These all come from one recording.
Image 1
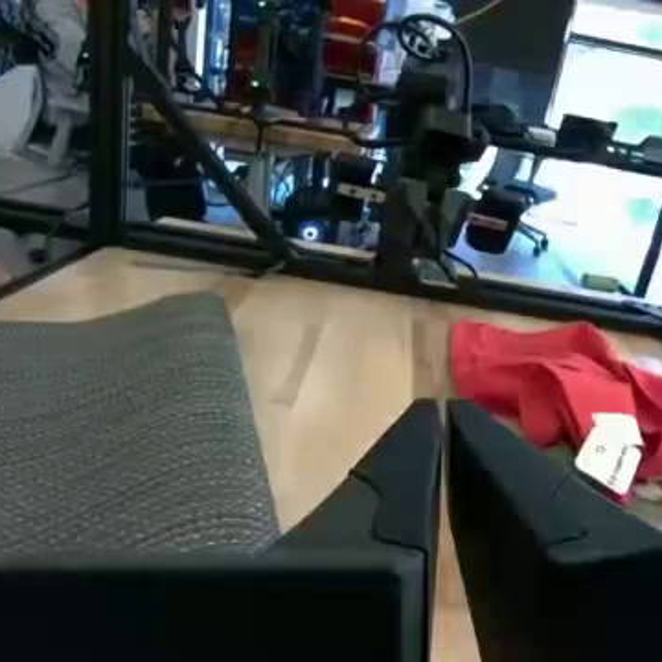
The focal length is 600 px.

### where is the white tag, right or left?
right

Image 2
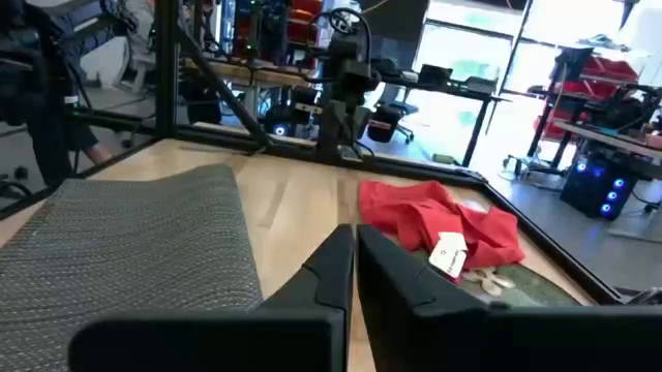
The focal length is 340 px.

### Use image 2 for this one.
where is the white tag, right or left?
right

